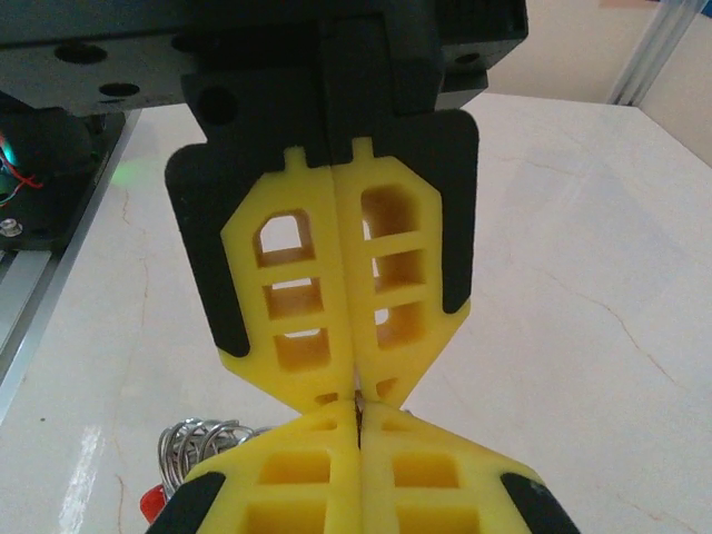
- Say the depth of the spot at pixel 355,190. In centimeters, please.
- The camera is 7.6 centimeters from the spot at pixel 355,190.
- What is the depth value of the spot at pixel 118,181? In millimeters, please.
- Looks like 378 millimeters.
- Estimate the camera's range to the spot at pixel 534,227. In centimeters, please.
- Approximately 41.7 centimeters.
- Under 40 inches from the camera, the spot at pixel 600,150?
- yes
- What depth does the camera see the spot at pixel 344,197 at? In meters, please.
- 0.076 meters.
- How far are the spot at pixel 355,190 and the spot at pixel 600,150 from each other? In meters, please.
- About 0.590 meters, straight-line.
